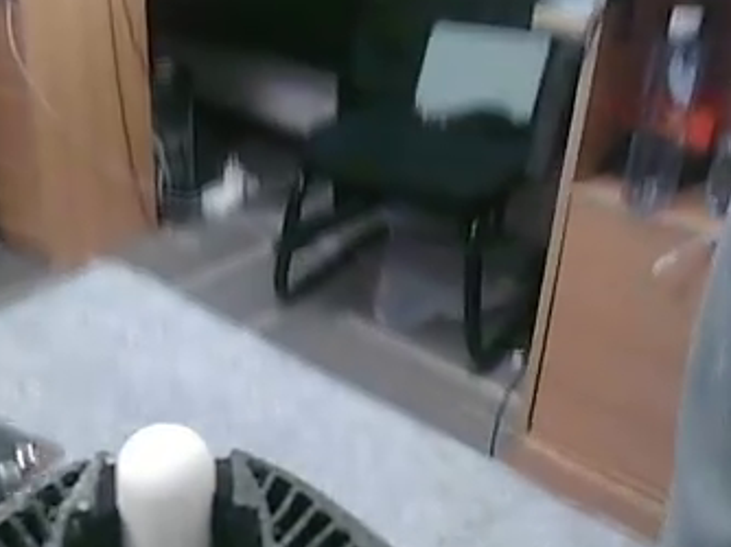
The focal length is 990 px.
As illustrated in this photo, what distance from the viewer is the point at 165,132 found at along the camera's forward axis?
7.310ft

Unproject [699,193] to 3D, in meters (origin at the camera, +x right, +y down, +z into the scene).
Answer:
(0.381, -0.091, 1.222)

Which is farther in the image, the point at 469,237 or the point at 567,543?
the point at 469,237

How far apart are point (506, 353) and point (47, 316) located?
1.21 m

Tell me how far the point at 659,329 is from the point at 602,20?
1.174 feet

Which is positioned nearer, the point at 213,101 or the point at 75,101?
the point at 75,101

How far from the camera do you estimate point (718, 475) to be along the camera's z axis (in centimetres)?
80.8

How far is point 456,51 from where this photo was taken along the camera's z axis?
181.5cm

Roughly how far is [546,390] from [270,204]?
1.05 metres

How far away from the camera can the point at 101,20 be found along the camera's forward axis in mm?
1908

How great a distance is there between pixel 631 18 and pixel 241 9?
4.470 ft

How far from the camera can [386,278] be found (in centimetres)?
198.1

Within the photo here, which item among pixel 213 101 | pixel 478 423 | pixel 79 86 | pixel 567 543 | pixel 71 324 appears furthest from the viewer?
pixel 213 101

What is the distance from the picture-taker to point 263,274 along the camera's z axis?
6.504ft

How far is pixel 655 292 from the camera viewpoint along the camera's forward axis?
3.953ft

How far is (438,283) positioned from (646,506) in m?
0.75

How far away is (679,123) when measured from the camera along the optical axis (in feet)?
3.82

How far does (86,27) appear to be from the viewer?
6.190 feet

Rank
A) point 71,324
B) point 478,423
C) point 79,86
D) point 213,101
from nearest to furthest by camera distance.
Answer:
point 71,324 < point 478,423 < point 79,86 < point 213,101

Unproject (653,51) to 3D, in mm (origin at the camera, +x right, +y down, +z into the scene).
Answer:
(320, -250, 1192)

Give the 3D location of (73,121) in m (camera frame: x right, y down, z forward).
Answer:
(-0.580, -0.305, 1.938)

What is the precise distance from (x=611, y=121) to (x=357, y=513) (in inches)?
31.74

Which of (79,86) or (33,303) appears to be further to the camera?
(79,86)
